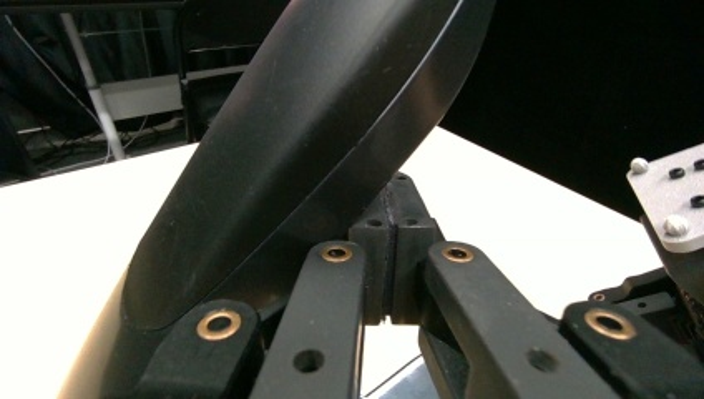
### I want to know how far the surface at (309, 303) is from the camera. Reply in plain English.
The camera is separated from the surface at (309, 303) by 61 millimeters.

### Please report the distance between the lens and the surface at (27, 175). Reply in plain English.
The surface at (27, 175) sits 1290 millimeters from the camera.

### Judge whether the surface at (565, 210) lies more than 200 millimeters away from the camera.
yes

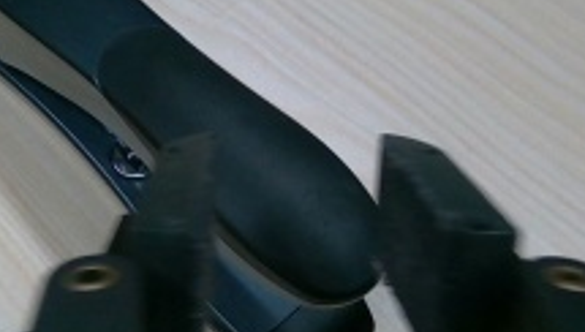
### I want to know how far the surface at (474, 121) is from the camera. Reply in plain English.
The camera is separated from the surface at (474, 121) by 266 millimeters.

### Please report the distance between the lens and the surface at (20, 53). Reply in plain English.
The surface at (20, 53) sits 199 millimeters from the camera.

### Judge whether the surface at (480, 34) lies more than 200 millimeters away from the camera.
yes

